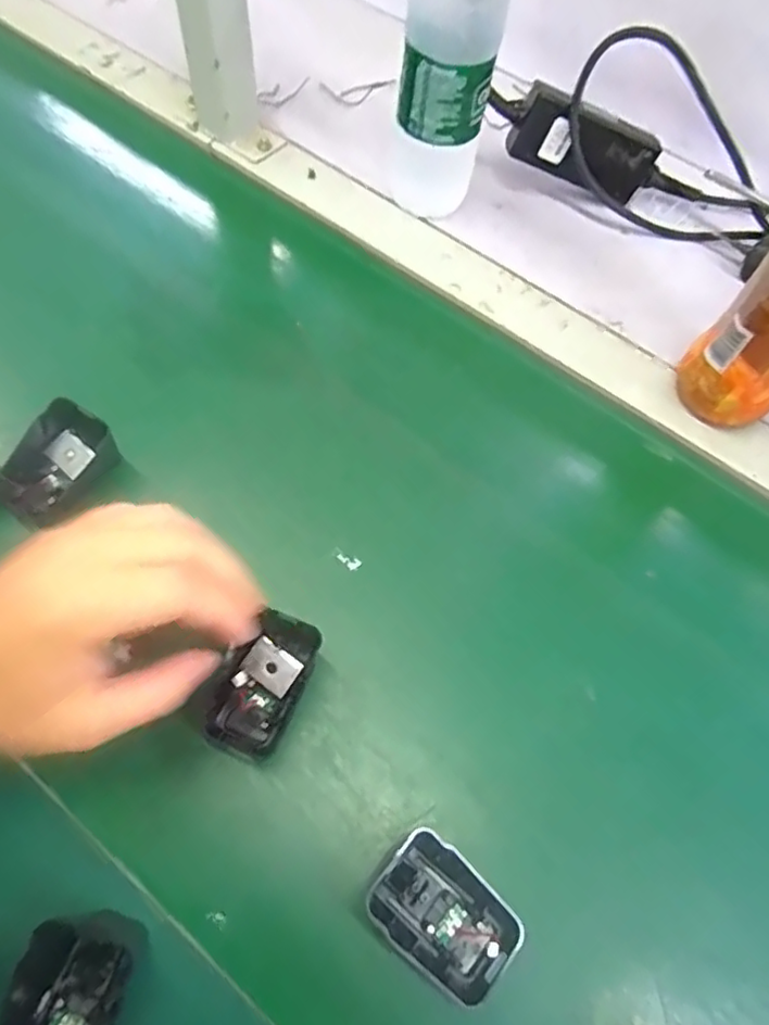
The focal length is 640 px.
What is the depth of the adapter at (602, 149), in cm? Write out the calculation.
Edge pixels: (521, 117), (649, 176)
Real size ≈ 11.4 cm
Apparent size = sqrt((649 - 521)^2 + (176 - 117)^2) = 141 px
Depth = focal length * real size / apparent size = 640 * 11.4 / 141 = 51.7 cm
